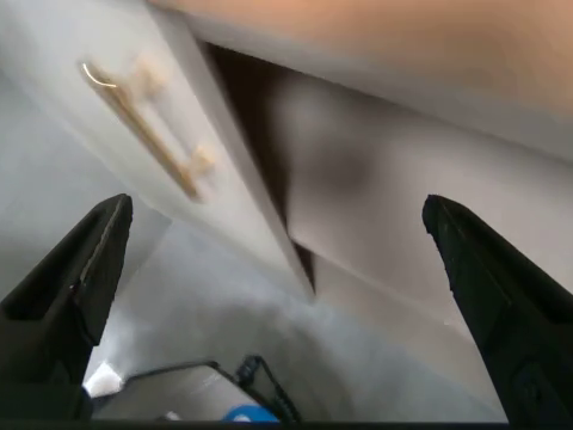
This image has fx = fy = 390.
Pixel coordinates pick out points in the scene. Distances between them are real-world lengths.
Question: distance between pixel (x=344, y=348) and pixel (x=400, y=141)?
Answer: roughly 18.9 in

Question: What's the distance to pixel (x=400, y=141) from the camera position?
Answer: roughly 19.6 in

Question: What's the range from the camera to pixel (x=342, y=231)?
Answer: roughly 18.5 in

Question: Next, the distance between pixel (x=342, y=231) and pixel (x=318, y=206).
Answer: roughly 1.7 in

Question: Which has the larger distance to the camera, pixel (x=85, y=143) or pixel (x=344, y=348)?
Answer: pixel (x=344, y=348)

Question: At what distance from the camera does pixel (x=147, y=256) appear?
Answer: roughly 37.5 in

